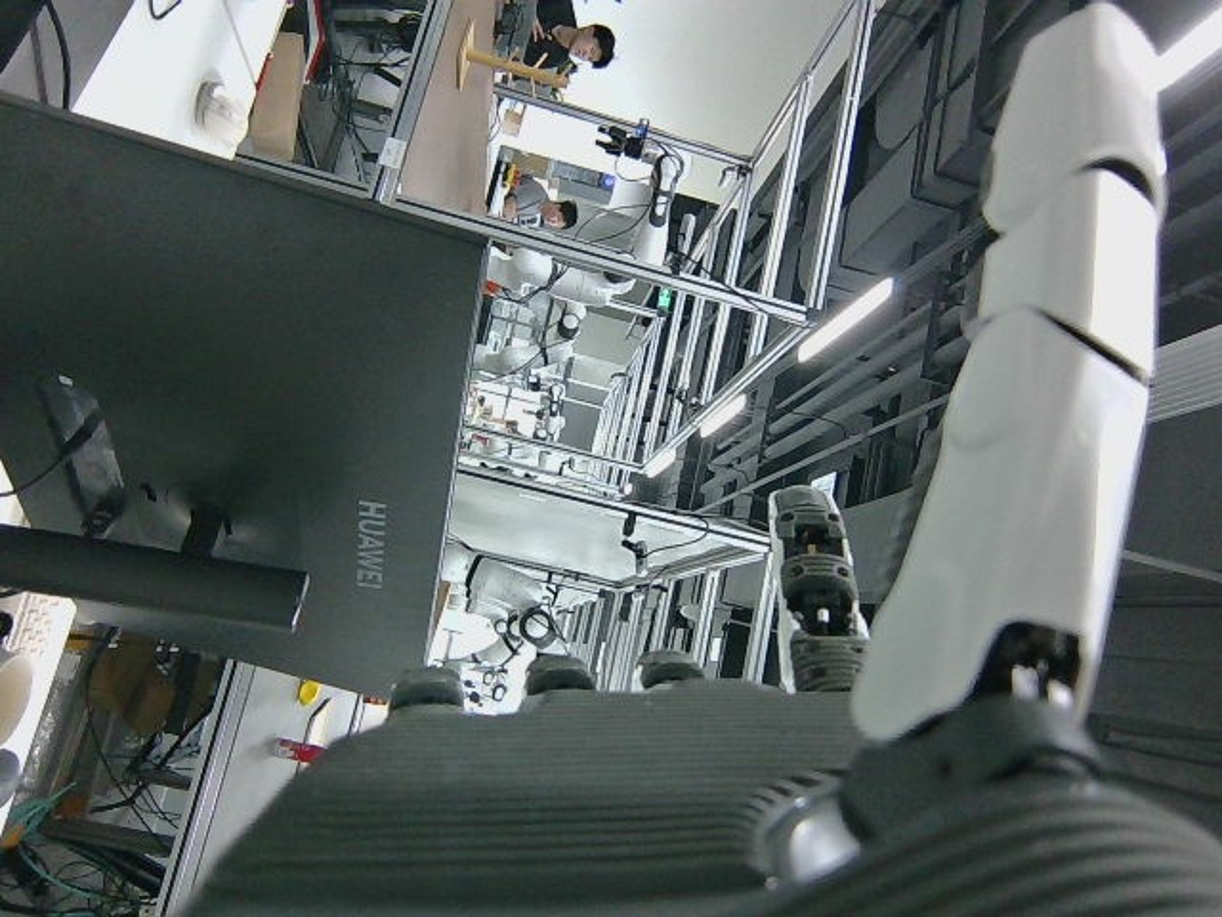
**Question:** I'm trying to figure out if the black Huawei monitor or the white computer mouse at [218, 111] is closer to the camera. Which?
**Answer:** the black Huawei monitor

